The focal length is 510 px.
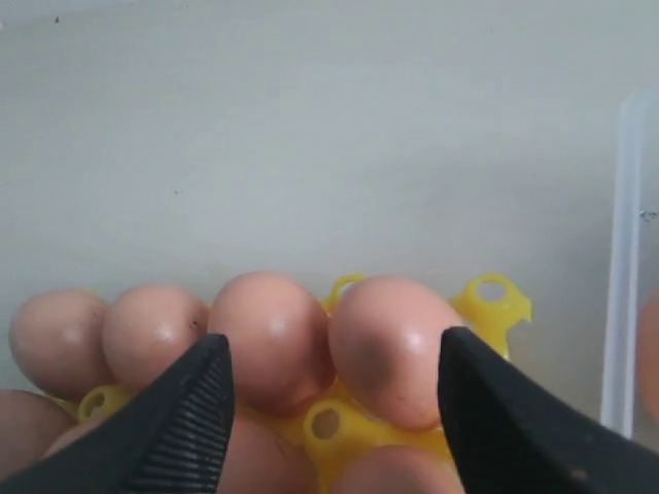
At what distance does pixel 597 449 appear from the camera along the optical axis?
70mm

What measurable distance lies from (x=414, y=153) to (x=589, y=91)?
0.09m

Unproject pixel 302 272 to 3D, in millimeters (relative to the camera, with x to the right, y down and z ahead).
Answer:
(-13, 23, 254)

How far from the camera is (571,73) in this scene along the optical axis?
26.4 cm

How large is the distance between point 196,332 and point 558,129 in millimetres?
192

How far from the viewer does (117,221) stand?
0.33 meters

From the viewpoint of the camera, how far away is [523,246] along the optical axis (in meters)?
0.22

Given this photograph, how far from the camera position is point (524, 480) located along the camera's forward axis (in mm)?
62

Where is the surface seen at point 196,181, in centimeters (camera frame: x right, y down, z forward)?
(-8.4, -2.9, 32.2)

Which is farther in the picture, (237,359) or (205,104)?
(205,104)

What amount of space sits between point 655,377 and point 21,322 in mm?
223

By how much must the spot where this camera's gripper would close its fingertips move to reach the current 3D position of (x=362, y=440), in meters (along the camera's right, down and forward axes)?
(0.008, 0.027, 0.025)

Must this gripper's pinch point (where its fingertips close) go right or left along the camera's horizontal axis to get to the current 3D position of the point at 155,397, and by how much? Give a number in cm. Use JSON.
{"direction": "left", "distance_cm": 3.1}

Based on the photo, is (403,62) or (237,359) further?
(403,62)

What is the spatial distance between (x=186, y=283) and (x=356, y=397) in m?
0.15

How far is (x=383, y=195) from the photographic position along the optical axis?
0.26 metres

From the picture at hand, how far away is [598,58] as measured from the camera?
26.3 centimetres

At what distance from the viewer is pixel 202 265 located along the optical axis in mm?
281

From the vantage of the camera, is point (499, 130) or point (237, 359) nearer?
point (237, 359)

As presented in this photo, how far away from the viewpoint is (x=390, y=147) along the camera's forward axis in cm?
28.0

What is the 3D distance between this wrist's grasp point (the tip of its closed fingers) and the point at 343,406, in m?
0.04

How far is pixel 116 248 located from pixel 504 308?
24.0cm

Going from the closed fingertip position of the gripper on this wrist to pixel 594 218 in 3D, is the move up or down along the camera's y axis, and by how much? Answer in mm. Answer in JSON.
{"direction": "up", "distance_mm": 37}

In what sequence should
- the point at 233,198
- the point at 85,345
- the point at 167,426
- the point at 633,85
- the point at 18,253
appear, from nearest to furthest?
the point at 167,426 < the point at 85,345 < the point at 633,85 < the point at 233,198 < the point at 18,253

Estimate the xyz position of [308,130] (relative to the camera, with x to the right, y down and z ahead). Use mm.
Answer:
(-12, -60, 312)

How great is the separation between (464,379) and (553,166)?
0.17 metres

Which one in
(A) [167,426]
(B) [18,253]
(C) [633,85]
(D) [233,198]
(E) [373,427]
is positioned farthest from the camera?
(B) [18,253]
